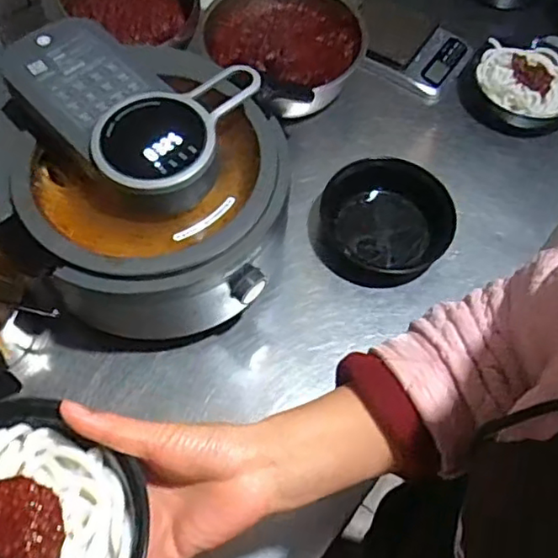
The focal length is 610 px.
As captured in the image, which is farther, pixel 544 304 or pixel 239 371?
pixel 239 371

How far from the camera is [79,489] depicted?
40.1cm

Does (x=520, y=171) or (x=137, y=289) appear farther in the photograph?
(x=520, y=171)

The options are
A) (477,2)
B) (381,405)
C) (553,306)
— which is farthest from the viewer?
(477,2)

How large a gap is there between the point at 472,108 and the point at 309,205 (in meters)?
0.303

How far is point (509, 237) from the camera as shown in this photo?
843 mm

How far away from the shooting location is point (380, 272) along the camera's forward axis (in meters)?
0.779

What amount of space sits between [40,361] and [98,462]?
385 millimetres

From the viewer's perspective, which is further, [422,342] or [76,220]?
[76,220]

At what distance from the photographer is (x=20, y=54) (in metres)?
0.649

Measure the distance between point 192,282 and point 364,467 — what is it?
27.9 cm

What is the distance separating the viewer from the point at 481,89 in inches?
36.03

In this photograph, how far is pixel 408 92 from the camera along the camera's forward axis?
3.131ft

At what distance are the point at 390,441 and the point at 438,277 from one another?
41.8 centimetres

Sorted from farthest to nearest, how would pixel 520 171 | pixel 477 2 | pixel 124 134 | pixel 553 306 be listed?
pixel 477 2 → pixel 520 171 → pixel 124 134 → pixel 553 306

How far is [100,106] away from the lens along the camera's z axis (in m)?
0.624

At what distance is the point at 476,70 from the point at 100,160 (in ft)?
2.078

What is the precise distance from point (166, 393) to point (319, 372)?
181mm

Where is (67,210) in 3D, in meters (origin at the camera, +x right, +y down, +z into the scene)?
(-0.215, -0.070, 0.626)

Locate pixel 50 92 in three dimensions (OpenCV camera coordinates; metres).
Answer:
(-0.239, -0.196, 0.635)

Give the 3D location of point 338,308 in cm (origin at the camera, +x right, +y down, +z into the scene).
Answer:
(7.6, 3.7, 78.5)

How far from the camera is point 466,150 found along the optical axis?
2.989ft

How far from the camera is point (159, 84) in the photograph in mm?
642
